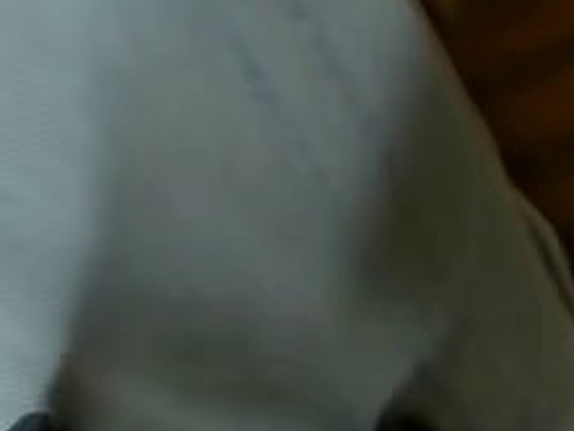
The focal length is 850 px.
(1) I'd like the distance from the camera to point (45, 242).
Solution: 0.097 m
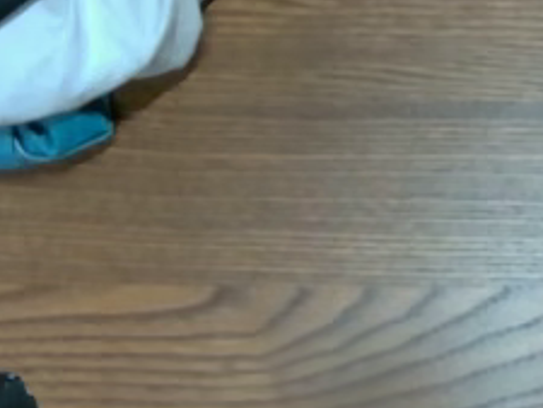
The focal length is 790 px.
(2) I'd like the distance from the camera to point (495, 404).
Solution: 0.343 m
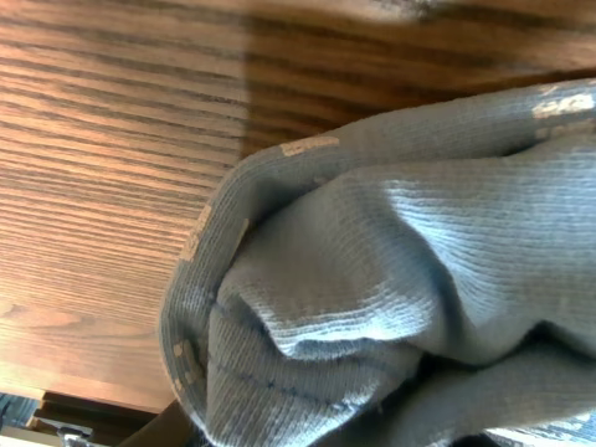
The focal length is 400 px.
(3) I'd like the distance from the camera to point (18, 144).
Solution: 0.087 m
